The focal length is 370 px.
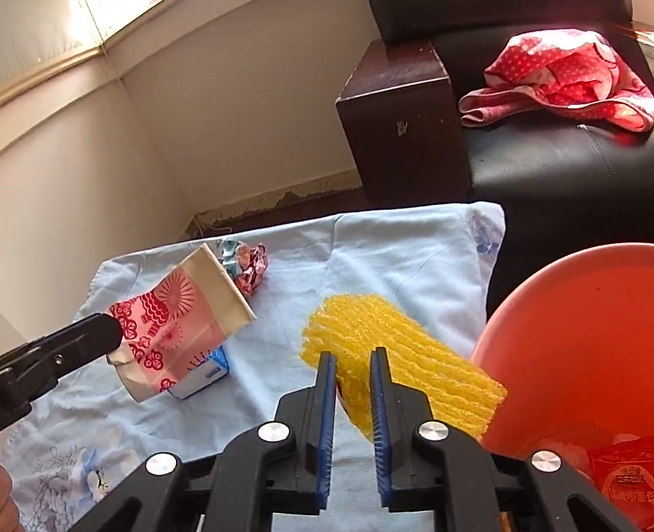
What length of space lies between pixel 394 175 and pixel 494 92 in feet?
1.184

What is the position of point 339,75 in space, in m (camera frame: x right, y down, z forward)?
(0.035, -0.647, 1.136)

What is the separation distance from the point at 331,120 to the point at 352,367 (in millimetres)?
1268

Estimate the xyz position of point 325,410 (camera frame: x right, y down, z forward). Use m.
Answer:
(-0.001, 0.038, 0.092)

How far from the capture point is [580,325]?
21.3 centimetres

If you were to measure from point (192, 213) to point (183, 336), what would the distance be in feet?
5.115

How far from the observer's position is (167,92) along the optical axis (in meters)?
1.212

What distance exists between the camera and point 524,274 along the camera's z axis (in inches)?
25.14

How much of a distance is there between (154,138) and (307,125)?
65.3cm

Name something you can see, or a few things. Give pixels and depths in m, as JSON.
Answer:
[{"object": "pink bin", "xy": [649, 350], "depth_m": 0.199}]

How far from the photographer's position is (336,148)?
4.421 ft

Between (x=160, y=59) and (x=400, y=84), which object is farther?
(x=160, y=59)

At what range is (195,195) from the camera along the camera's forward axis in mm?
1550

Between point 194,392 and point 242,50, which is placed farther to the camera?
point 242,50

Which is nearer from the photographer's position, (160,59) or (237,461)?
(237,461)

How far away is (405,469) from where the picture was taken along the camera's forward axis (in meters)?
0.069

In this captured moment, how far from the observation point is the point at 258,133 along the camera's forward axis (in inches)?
52.26

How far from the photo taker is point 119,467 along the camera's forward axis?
246 mm
